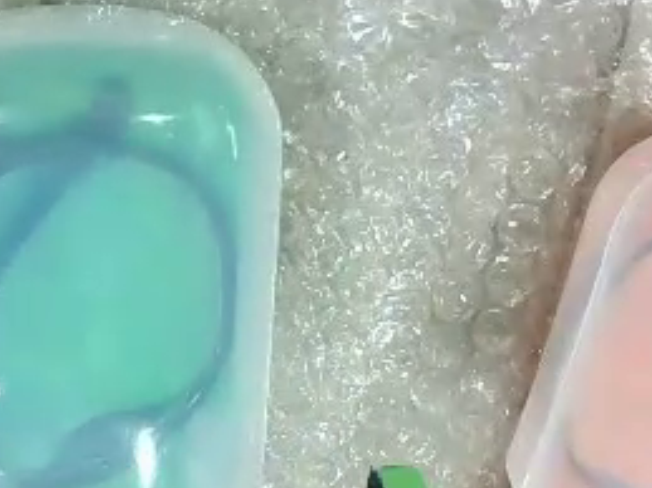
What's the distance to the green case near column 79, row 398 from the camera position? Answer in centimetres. 13.5
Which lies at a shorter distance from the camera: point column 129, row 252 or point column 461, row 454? point column 129, row 252
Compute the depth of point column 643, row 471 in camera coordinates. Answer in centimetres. 15.7
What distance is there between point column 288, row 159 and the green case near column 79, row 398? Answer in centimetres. 5.0
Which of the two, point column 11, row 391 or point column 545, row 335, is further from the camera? point column 545, row 335
